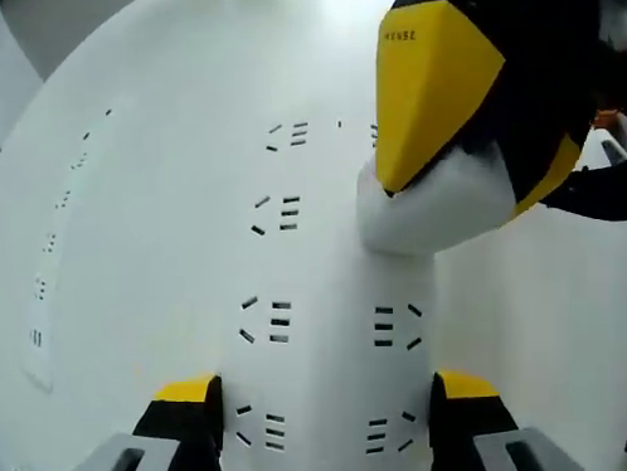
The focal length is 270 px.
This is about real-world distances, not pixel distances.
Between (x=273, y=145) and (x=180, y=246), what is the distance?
0.08 metres

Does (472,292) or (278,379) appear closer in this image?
(278,379)

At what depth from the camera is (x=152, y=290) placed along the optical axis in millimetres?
134

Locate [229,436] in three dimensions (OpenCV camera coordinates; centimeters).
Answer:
(-3.5, 8.1, 8.3)

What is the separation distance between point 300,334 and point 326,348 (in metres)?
0.01

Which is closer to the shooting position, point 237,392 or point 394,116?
point 394,116

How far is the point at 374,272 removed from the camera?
103 millimetres

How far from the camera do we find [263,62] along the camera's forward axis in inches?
7.96

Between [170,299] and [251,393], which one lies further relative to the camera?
[170,299]

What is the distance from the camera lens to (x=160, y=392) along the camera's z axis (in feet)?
0.24

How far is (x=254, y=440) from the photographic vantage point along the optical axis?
0.08 metres

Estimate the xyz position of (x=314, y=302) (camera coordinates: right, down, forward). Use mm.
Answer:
(0, 26, 100)

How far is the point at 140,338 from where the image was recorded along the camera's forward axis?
4.90 inches

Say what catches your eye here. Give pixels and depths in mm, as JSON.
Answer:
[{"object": "white desk", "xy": [145, 189], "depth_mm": 160}, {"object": "long white power strip", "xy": [325, 354], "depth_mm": 92}, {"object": "white charger", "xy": [427, 215], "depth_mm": 70}]

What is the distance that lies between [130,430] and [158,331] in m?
0.07

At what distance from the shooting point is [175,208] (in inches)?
6.00

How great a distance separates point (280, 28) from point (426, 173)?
282 millimetres

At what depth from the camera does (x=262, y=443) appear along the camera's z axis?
80 mm
